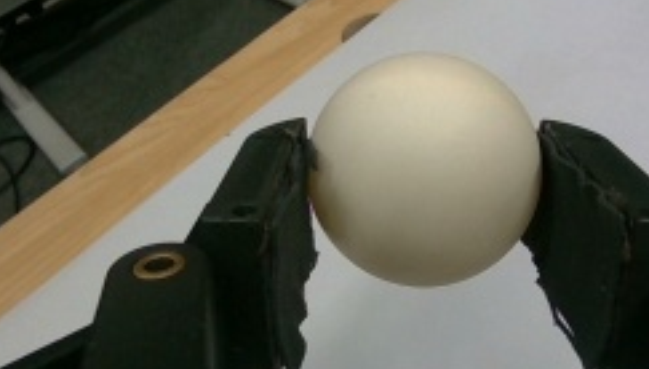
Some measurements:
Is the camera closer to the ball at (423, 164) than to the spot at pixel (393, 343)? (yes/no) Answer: Yes.
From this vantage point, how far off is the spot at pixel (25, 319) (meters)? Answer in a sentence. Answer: From the viewpoint of this photo, the spot at pixel (25, 319) is 0.336m away.
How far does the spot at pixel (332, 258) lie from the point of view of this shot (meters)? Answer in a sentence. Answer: The distance between the lens and the spot at pixel (332, 258) is 0.309m.
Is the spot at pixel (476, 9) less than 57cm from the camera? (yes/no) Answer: Yes.
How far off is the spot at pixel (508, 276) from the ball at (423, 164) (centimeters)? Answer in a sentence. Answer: The direct distance between the ball at (423, 164) and the spot at pixel (508, 276) works out to 21.7cm.
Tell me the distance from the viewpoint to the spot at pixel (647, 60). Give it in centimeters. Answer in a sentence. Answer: The distance between the lens and the spot at pixel (647, 60) is 34.1cm.
